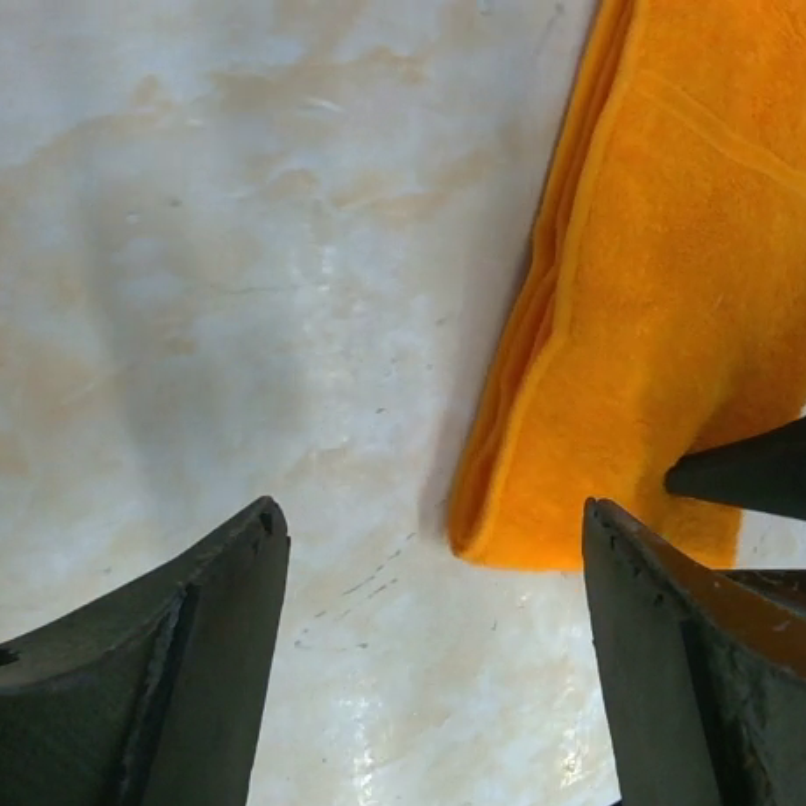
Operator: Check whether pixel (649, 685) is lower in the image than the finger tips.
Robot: yes
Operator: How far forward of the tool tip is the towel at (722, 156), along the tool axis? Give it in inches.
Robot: 5 inches
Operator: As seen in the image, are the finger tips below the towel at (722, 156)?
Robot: yes
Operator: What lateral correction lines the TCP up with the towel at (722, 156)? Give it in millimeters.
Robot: right: 89 millimeters
